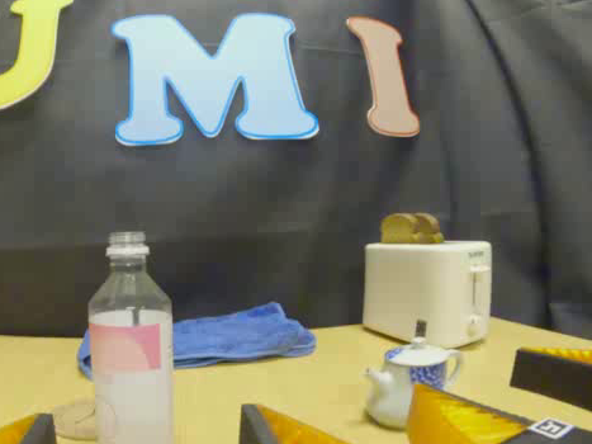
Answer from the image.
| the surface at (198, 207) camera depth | 69.6 cm |
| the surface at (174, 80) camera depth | 69.4 cm |
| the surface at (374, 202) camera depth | 82.9 cm |
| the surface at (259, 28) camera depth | 77.2 cm |
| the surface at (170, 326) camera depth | 27.9 cm |
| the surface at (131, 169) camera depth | 66.4 cm |
